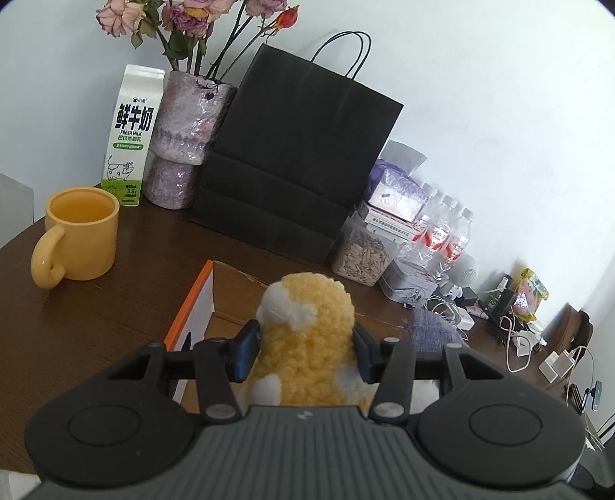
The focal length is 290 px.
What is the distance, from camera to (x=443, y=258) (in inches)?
24.18

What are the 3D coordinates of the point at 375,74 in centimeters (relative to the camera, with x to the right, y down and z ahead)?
(13.7, -35.6, 47.0)

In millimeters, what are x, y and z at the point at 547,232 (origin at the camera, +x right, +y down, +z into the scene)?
(743, -74, 644)

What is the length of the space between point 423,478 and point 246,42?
59.4 cm

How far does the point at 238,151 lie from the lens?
438 mm

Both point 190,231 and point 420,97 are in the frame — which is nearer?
point 190,231

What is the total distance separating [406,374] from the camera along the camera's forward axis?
0.076 metres

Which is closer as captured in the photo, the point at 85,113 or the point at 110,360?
the point at 110,360

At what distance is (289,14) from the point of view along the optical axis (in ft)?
0.829

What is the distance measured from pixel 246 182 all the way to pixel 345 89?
0.734 feet

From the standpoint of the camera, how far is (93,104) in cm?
45.2

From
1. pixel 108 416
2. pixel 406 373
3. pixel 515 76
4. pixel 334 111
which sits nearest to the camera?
pixel 108 416

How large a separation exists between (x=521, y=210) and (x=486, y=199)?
145mm

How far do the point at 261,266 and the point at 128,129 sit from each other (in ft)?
1.026

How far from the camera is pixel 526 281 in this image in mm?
686

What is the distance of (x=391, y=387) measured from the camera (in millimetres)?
70

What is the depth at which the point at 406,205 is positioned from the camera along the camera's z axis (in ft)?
1.528

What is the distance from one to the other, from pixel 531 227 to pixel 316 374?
84.5 centimetres

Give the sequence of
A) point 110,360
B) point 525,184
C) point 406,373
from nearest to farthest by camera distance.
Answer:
point 406,373
point 110,360
point 525,184

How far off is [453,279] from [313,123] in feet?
1.641

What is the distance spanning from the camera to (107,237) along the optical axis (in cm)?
26.4

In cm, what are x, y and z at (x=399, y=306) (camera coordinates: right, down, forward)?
(18.9, 9.9, 54.7)

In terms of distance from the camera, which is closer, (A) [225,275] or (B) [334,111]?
(A) [225,275]
